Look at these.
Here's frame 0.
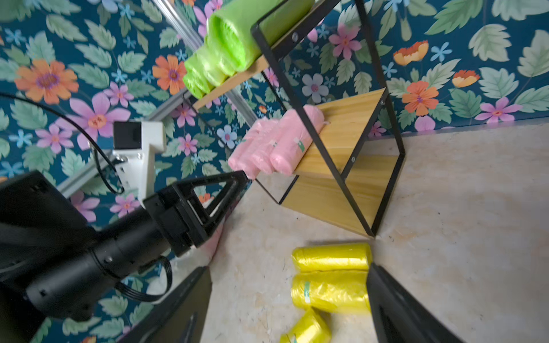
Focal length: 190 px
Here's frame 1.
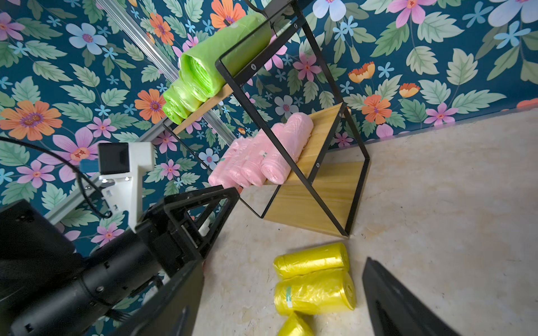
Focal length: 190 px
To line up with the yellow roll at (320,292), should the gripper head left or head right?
Right.

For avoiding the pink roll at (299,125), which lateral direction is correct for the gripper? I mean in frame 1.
Left.

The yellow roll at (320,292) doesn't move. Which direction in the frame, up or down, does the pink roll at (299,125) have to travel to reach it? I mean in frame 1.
Down.

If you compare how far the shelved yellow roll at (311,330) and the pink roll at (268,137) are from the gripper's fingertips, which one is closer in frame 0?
The shelved yellow roll.

